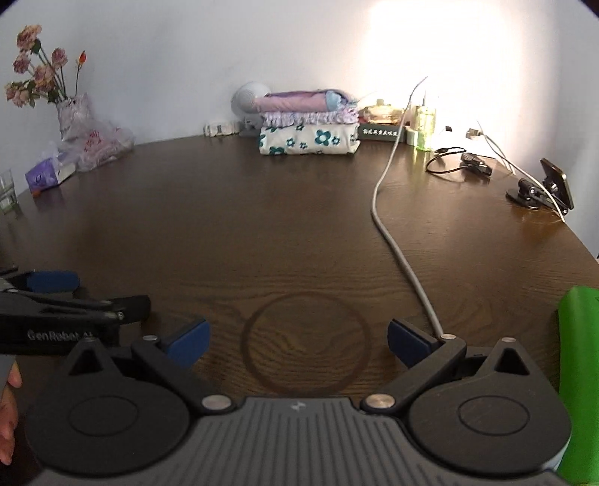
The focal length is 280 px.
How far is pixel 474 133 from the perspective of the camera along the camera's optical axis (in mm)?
467

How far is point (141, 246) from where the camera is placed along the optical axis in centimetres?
25.3

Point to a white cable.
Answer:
[391,241]

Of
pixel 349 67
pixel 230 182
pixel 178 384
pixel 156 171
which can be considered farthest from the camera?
pixel 349 67

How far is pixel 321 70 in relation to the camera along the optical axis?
1.796 ft

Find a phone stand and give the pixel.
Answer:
[539, 187]

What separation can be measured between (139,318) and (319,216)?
19.3cm

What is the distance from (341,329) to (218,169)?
0.350 metres

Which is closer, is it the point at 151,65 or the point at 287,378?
the point at 287,378

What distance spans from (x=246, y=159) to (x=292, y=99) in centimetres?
13.1

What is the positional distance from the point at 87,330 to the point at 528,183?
1.600 feet

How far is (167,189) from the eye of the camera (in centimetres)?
37.3

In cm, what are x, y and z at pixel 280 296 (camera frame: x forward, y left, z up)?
(19.3, 1.4, -2.9)

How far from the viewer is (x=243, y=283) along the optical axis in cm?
20.4

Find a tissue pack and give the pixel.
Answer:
(47, 176)

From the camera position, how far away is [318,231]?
0.258 meters

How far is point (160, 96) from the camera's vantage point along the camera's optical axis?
0.638 metres

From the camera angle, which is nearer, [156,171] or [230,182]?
[230,182]

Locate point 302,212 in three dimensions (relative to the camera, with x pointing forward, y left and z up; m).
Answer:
(0.289, -0.002, 0.043)

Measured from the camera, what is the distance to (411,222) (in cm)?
26.4
